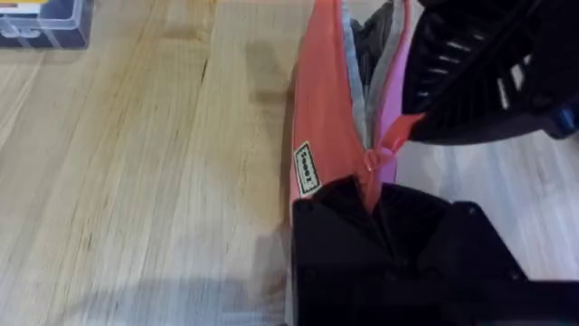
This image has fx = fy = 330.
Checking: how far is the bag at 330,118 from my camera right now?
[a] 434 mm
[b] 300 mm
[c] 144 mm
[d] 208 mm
d
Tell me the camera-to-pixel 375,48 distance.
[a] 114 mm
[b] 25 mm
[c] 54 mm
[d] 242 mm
d
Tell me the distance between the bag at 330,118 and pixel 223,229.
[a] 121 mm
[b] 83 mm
a
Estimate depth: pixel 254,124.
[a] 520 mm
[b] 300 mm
b
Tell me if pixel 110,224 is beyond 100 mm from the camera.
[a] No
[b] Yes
b
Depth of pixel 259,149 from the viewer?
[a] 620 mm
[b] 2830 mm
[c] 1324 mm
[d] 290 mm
d
